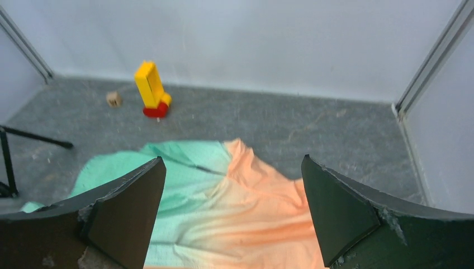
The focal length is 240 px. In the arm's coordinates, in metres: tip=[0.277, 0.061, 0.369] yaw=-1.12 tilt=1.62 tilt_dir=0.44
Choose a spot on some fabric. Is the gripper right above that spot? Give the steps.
Fabric: pixel (234, 223)
Spot straight below the gripper: below the image
Offset right in the image ≈ -0.024 m
Offset up in the image ≈ 0.096 m
Image right, in the arm's axes = (cos(yaw), sin(yaw)) = (cos(-1.12), sin(-1.12)) = (0.436, -0.900)
Image up, in the arm's axes = (-sin(yaw), cos(yaw)) = (0.900, 0.436)
Move = offset right · image right + offset up · image up = -0.024 · (0.436, -0.900) + 0.096 · (0.900, 0.436) = (0.076, 0.063) m
Goal = tip + move = (0.277, 0.061) + (0.076, 0.063) = (0.353, 0.124) m
Distance to move = √(0.076² + 0.063²) = 0.099 m
Lined up (within 0.02 m)? 0.099 ≥ 0.02, so no
